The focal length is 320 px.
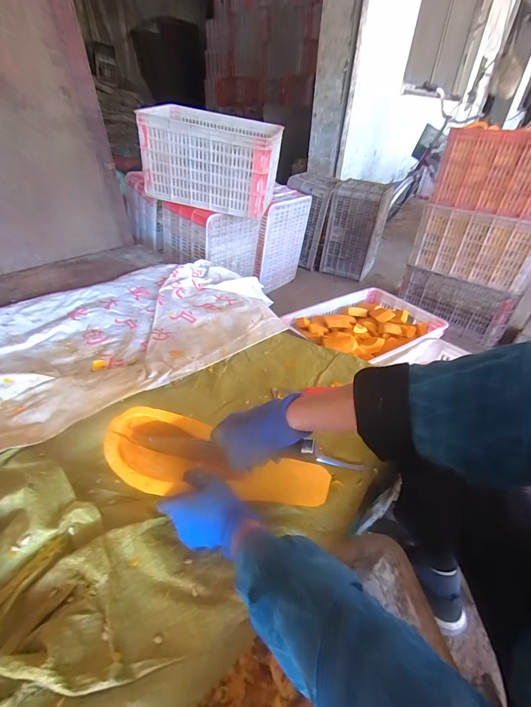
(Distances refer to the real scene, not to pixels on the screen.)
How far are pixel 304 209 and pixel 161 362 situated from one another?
138.3 cm

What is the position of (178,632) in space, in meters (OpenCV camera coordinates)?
(-0.106, 0.340, 0.390)

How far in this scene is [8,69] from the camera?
101.8 cm

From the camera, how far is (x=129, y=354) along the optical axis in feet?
2.611

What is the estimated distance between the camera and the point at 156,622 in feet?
1.310

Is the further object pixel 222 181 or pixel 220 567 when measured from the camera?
pixel 222 181

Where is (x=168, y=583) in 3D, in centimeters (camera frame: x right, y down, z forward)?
(-12.9, 30.6, 42.6)

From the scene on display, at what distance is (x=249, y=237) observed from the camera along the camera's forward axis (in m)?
1.620

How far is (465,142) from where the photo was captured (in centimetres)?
131.4

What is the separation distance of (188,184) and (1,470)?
1201 mm

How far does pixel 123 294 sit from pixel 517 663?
1.117m

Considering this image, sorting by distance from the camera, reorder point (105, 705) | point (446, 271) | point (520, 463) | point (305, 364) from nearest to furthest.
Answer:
1. point (520, 463)
2. point (105, 705)
3. point (305, 364)
4. point (446, 271)

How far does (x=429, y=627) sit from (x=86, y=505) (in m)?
0.539

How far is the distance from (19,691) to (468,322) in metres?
1.936

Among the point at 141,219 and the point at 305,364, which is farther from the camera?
the point at 141,219

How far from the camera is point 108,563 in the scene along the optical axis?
1.404 feet

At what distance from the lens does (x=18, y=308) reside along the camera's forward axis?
899 mm

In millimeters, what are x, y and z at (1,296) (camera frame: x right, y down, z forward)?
(-840, -183, 1022)

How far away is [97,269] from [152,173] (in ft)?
1.568

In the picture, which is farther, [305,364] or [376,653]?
[305,364]

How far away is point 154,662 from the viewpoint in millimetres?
369

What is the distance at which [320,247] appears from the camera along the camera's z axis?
2.194 metres

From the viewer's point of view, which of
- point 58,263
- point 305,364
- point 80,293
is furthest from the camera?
point 58,263
